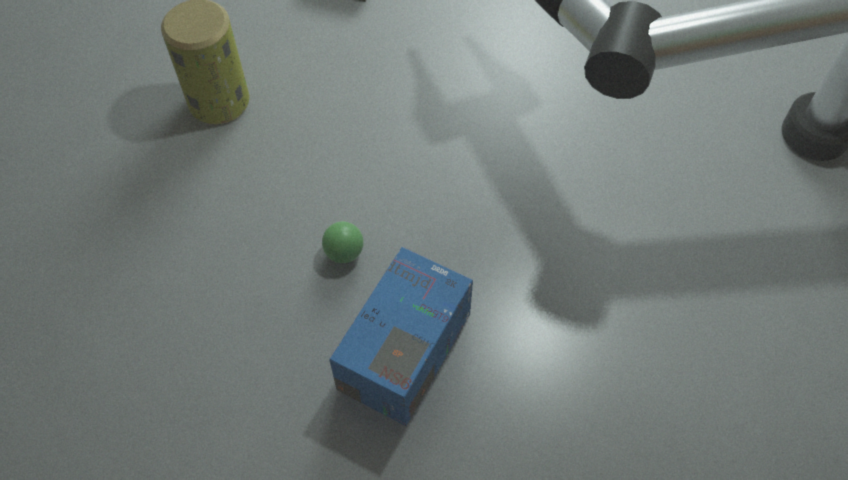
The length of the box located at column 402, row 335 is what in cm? I'd guess 13.7 cm.
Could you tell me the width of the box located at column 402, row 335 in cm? That'd be about 8.6 cm.
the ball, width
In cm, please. 3.8 cm or so.
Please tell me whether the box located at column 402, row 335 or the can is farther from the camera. The can is more distant.
